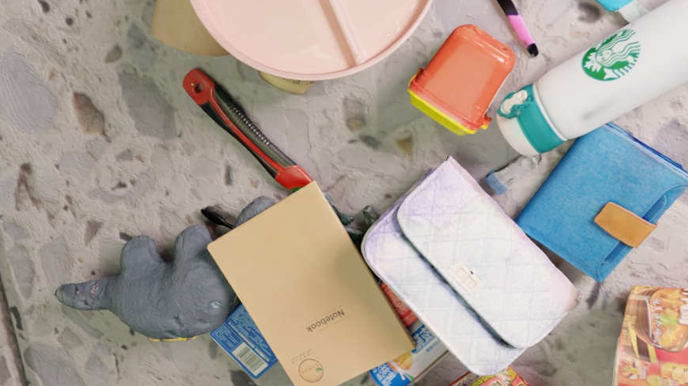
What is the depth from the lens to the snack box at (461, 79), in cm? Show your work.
Edge pixels: (491, 36), (436, 122)
Real span parallel to the image plane ≈ 9.2 cm
Apparent span = √((491 - 436)² + (122 - 36)²) = 102 px
Focal length ≈ 720 px
Distance = focal length · real span / apparent span = 720 · 9.2 / 102 = 64.9 cm
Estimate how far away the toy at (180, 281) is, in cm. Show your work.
Edge pixels: (56, 296), (274, 202)
Real span parallel to the image plane ≈ 28.8 cm
Apparent span = √((274 - 56)² + (296 - 202)²) = 237 px
Distance = focal length · real span / apparent span = 720 · 28.8 / 237 = 87.5 cm
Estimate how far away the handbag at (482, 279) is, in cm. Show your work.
Edge pixels: (399, 198), (537, 343)
Real span parallel to the image plane ≈ 19.6 cm
Apparent span = √((537 - 399)² + (343 - 198)²) = 200 px
Distance = focal length · real span / apparent span = 720 · 19.6 / 200 = 70.6 cm
